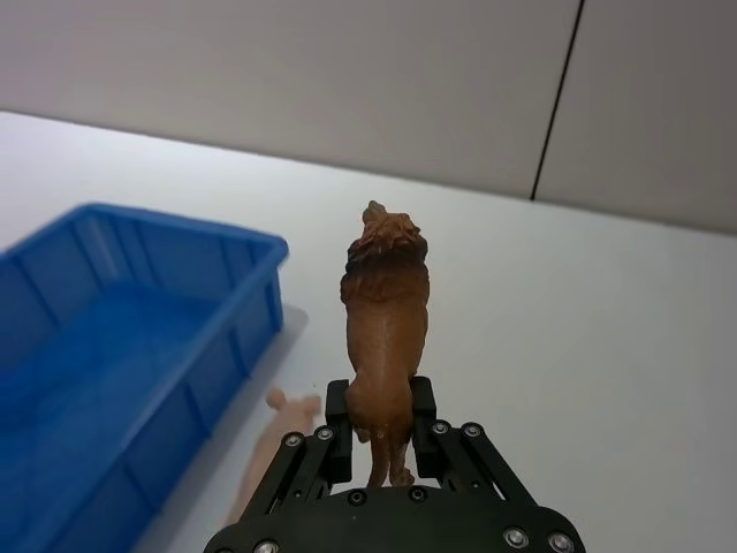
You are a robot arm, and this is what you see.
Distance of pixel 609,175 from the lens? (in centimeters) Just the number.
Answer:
46.6
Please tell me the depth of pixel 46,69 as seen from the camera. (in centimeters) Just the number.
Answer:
64.2
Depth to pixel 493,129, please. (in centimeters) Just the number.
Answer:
48.2
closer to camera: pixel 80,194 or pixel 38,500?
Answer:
pixel 38,500
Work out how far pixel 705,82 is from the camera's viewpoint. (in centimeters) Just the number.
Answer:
39.0
